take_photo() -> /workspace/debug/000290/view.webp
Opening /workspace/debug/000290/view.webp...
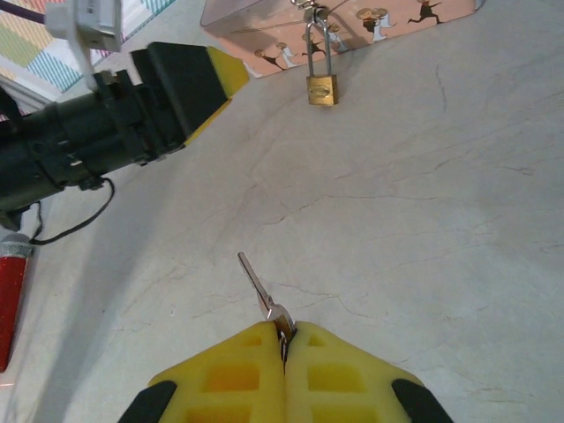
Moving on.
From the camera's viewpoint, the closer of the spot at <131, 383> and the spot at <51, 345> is the spot at <131, 383>.
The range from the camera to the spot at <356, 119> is 307 mm.
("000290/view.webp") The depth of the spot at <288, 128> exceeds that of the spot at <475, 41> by 85 mm.
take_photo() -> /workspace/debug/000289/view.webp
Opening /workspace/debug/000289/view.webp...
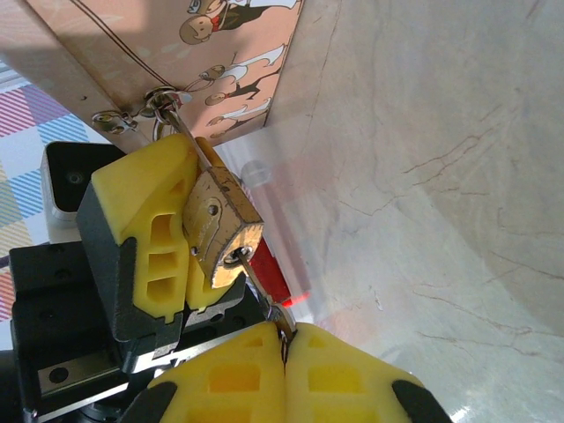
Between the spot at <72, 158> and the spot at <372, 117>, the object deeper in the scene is the spot at <72, 158>.
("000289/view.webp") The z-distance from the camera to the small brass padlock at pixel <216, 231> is 104 mm.
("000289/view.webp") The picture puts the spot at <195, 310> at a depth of 136 mm.
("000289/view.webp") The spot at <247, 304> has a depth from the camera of 172 mm.
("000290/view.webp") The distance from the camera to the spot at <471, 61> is 263 mm.
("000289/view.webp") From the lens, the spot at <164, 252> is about 115 mm away.
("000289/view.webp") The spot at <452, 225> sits 87 mm from the camera.
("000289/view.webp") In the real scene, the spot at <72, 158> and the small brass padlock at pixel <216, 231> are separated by 128 mm, point to point.
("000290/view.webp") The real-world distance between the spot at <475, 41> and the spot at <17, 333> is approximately 734 mm.
